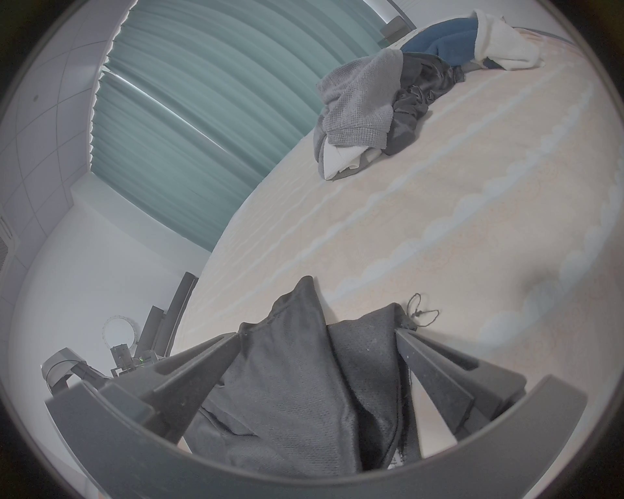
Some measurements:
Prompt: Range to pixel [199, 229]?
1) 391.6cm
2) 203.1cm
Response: 2

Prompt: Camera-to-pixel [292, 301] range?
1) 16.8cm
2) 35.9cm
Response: 1

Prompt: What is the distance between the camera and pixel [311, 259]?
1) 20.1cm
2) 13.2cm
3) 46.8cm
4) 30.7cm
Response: 1

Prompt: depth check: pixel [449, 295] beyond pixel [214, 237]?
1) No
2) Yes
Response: 1

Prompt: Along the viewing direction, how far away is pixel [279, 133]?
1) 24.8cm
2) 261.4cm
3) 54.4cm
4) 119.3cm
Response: 4

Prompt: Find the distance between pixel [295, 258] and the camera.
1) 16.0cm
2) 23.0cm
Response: 2

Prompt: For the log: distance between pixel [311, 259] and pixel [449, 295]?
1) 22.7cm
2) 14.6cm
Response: 2

